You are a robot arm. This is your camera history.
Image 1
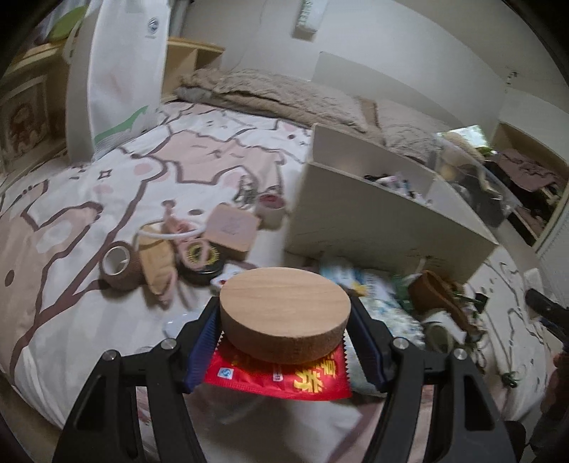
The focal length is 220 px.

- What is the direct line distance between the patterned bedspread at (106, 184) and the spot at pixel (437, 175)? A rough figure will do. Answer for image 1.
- 0.65 m
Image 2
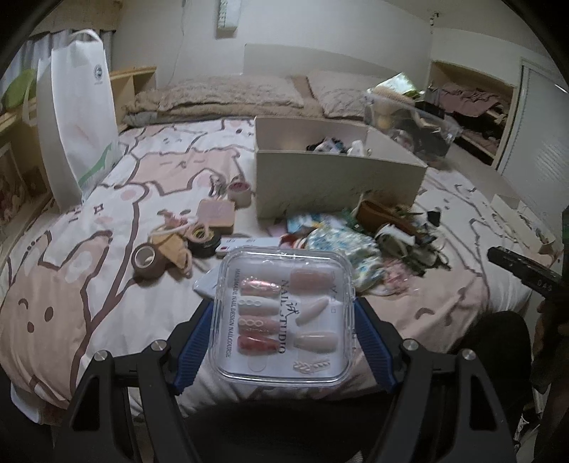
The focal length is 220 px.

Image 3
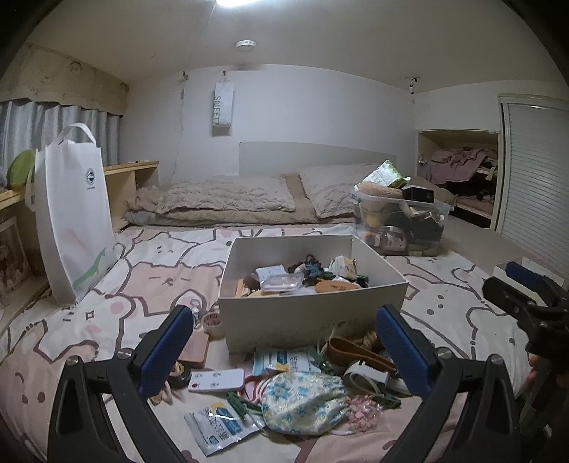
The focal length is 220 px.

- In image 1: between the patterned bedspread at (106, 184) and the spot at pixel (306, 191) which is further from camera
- the patterned bedspread at (106, 184)
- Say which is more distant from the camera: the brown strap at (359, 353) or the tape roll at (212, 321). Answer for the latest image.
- the tape roll
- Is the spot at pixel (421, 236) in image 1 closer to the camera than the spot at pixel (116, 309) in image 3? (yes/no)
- yes
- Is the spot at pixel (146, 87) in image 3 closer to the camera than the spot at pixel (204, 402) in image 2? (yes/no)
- no
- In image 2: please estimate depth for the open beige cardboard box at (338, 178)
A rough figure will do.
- 0.32 m
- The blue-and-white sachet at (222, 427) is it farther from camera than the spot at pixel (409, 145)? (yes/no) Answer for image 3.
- no
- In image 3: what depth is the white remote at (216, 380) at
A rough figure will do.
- 0.26 m
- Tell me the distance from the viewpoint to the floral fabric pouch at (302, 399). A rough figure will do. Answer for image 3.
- 0.21 m
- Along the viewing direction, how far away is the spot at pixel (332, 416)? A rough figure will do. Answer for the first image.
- 0.13 m
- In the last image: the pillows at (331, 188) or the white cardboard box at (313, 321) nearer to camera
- the white cardboard box
